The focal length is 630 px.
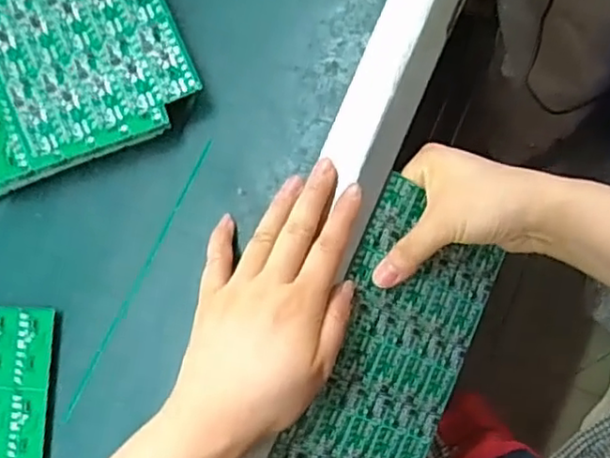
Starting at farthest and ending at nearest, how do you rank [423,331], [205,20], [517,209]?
[205,20] → [423,331] → [517,209]

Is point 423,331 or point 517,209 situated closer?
point 517,209

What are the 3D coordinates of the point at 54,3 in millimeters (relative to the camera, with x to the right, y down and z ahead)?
(-138, -123, 430)

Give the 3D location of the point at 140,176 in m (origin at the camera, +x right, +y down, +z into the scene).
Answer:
(-0.096, -0.027, 0.422)

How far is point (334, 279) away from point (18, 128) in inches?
7.95

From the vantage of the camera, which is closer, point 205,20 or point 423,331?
point 423,331

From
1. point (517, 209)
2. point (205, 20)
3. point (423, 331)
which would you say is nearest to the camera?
point (517, 209)

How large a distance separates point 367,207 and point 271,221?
5.6 centimetres

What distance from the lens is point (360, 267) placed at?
0.38 meters

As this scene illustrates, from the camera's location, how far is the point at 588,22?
832 millimetres

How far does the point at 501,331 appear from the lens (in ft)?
3.43

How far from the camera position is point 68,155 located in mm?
410

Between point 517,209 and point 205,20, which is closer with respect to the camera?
point 517,209

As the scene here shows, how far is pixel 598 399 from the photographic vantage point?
98.3 cm

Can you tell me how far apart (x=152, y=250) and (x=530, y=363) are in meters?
0.78

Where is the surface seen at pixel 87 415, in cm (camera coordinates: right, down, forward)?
(-12.6, 11.3, 38.8)

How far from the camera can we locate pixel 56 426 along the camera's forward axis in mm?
389

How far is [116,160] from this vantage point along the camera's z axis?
1.402 feet

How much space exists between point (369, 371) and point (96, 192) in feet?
0.65

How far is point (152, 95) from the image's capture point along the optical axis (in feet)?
1.33

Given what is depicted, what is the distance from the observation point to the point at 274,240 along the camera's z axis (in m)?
0.37

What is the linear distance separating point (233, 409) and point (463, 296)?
0.554 feet
